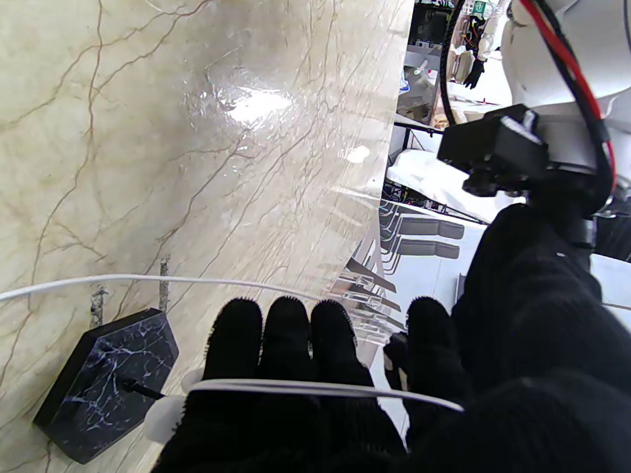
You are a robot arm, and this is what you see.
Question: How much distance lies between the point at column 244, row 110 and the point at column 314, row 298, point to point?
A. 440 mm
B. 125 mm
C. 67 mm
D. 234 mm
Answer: A

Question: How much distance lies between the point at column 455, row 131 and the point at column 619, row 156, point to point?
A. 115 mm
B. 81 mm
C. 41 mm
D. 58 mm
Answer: B

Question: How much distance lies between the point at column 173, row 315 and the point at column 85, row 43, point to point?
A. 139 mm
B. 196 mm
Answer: B

